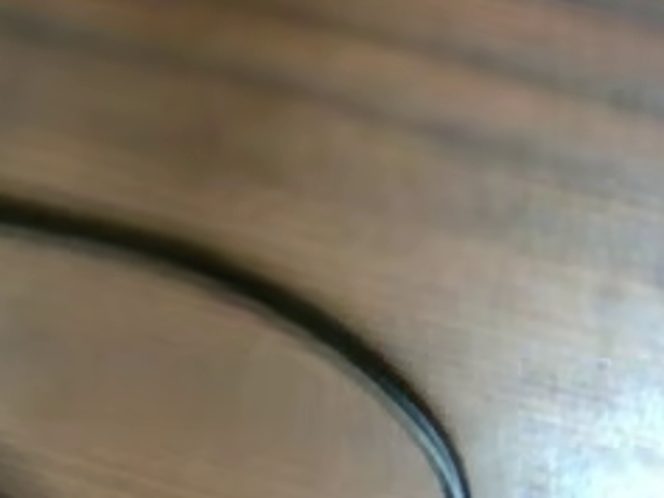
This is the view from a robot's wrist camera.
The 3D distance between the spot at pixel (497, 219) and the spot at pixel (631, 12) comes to 27 mm.
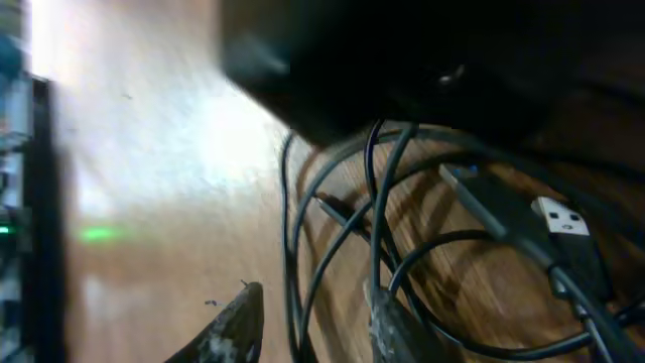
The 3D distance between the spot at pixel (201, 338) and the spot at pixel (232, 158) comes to 140 mm.
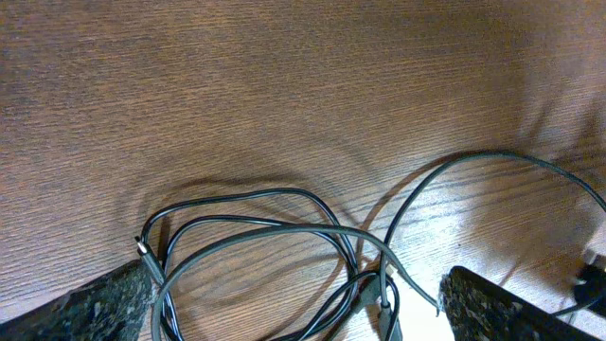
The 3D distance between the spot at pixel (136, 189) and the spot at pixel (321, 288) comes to 126 mm.
